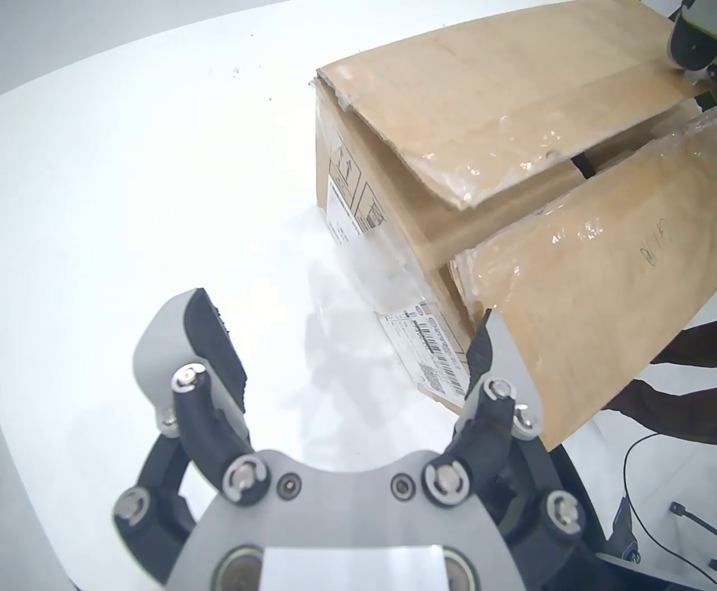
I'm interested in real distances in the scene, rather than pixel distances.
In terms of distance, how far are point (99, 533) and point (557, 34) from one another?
0.584m

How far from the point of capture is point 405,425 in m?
0.292

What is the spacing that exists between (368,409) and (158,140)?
38.3cm

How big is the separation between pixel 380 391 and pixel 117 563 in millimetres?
325

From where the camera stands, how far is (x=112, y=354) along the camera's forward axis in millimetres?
262

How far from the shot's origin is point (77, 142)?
27.7 cm

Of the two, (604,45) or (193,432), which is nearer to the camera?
(193,432)

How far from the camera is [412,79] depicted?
0.144 m

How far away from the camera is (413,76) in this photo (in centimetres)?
14.5

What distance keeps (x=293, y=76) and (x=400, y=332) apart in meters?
0.335

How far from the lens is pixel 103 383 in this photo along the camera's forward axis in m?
0.257

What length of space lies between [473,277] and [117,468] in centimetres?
36.5

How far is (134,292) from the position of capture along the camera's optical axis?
0.887ft

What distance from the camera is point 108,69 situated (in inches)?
11.39

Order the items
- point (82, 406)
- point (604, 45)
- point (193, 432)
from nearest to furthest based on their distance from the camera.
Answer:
1. point (193, 432)
2. point (604, 45)
3. point (82, 406)

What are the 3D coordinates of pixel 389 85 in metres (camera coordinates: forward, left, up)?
(0.142, -0.022, 0.118)

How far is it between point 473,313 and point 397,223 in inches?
2.41

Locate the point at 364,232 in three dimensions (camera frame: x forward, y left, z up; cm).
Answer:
(19.5, -1.2, 4.9)

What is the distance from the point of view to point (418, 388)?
291mm

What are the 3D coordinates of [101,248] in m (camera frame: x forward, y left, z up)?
(0.270, 0.263, 0.055)

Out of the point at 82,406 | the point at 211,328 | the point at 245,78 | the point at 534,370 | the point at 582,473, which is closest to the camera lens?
the point at 211,328

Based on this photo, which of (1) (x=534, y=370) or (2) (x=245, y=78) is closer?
(1) (x=534, y=370)
